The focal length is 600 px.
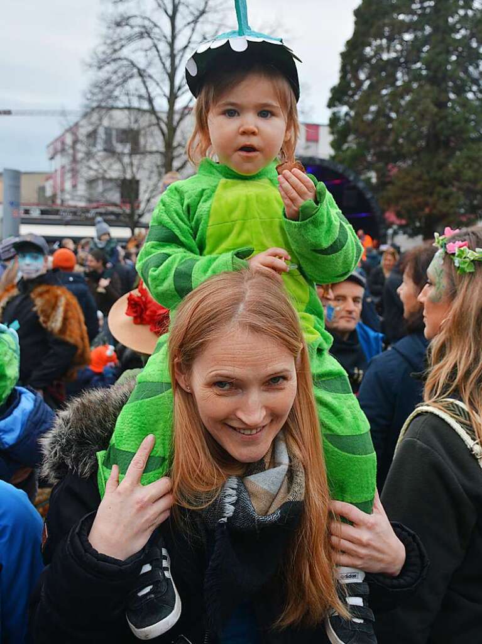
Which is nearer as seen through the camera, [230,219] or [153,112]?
[230,219]

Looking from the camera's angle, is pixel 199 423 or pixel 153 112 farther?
pixel 153 112

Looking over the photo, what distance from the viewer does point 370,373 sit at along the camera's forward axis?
11.1ft

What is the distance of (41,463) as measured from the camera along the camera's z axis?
7.98 feet

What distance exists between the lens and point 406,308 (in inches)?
140

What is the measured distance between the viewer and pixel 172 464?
158cm

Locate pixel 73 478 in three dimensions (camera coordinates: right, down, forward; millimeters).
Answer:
(-479, 446, 1711)

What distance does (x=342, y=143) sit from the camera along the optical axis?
28.2 meters

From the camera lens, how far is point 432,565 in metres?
1.86

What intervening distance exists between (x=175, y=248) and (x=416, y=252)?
2250 millimetres

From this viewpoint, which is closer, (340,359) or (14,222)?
(340,359)

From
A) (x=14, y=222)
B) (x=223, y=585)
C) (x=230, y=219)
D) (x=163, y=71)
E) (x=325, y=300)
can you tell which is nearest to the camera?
(x=223, y=585)

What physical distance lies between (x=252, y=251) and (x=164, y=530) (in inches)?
31.3

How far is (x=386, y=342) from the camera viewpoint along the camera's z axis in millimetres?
6801

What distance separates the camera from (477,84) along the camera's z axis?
25797mm

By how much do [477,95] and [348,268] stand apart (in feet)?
91.2

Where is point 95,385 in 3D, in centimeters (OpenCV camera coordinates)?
(-124, 54, 510)

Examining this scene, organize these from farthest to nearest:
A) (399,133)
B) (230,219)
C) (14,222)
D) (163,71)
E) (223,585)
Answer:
(399,133) > (163,71) > (14,222) > (230,219) > (223,585)

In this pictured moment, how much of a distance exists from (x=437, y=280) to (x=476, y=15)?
91.4 feet

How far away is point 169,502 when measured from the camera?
1.53 metres

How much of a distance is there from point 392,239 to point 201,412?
94.7ft

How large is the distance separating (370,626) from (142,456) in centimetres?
74

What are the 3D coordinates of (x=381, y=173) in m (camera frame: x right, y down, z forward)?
(6.35, -6.70, 27.03)
